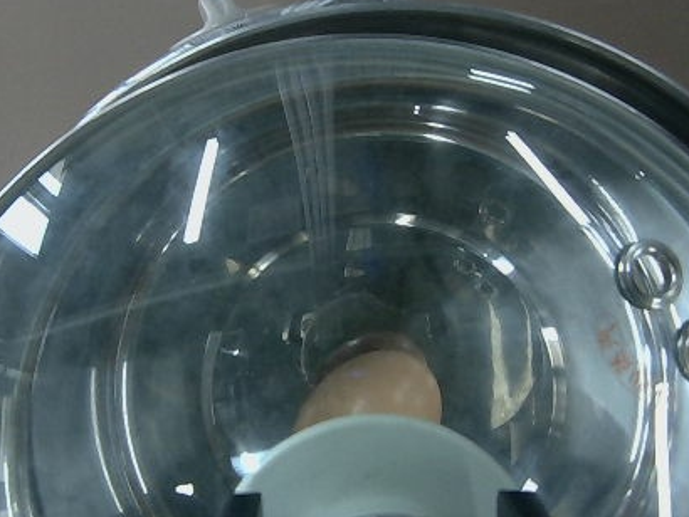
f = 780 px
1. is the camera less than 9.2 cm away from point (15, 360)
no
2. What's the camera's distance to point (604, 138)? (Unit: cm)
19.3
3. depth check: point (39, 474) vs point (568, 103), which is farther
point (39, 474)
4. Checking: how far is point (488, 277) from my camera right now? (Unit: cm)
25.9
